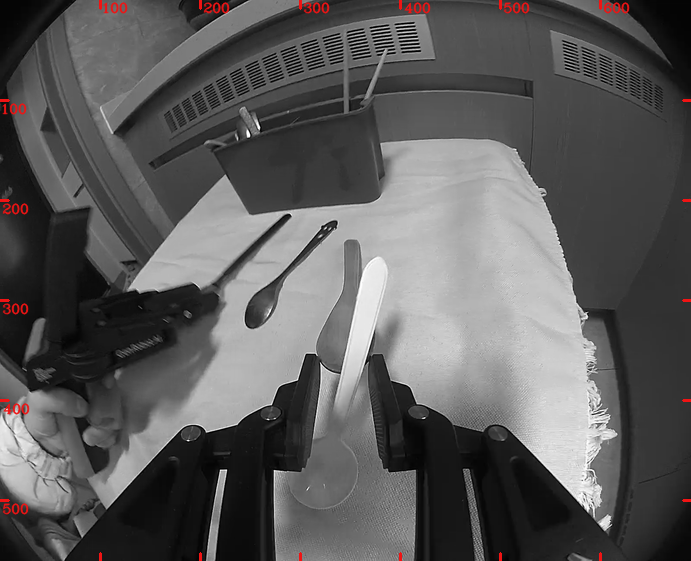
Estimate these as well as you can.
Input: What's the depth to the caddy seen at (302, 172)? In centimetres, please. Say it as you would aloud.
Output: Twenty-six centimetres.
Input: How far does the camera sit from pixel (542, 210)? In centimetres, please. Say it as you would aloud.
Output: Twenty centimetres.
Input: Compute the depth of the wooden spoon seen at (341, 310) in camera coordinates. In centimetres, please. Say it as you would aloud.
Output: Sixteen centimetres.
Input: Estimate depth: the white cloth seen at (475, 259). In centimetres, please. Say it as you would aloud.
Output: Eighteen centimetres.
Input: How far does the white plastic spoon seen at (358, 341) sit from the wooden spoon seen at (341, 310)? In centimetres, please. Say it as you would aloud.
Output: Five centimetres.
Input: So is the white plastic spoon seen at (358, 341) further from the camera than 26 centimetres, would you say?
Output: Nope.
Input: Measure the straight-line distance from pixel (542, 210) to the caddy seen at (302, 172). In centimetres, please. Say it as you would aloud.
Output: Twenty-five centimetres.
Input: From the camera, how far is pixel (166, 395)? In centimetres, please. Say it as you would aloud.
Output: Eighteen centimetres.
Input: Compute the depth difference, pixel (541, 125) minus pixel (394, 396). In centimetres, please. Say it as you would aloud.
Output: Eighteen centimetres.
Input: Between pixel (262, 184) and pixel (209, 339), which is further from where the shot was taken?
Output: Pixel (262, 184).
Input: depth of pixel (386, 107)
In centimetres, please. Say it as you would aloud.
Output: Thirty-four centimetres.
